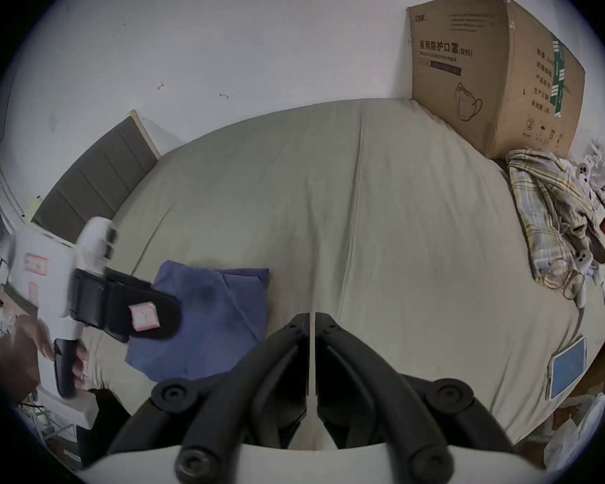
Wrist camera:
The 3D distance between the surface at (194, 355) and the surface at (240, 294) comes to 113mm.
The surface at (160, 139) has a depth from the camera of 890mm.
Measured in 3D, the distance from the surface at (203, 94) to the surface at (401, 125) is 936mm.
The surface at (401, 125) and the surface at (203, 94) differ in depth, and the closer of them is the surface at (401, 125).
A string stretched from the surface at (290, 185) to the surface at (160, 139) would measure 1121mm.
